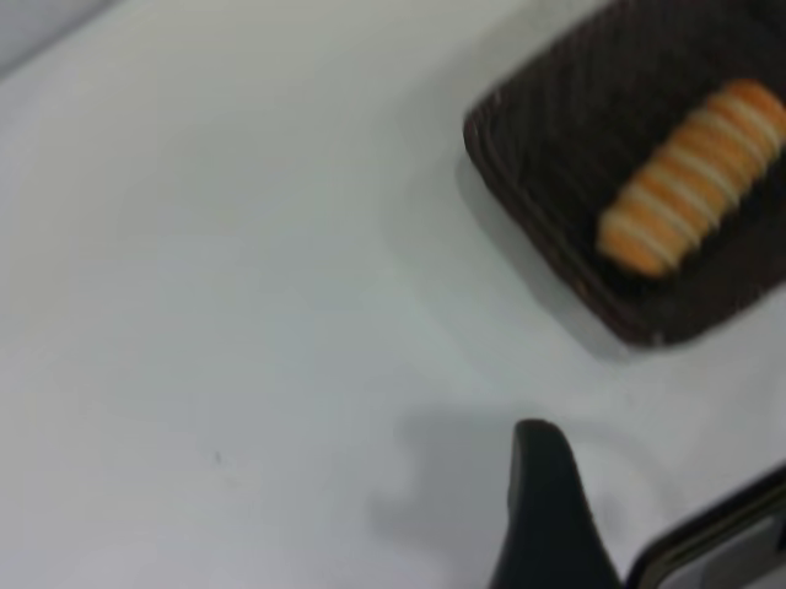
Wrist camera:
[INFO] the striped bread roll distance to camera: 474mm
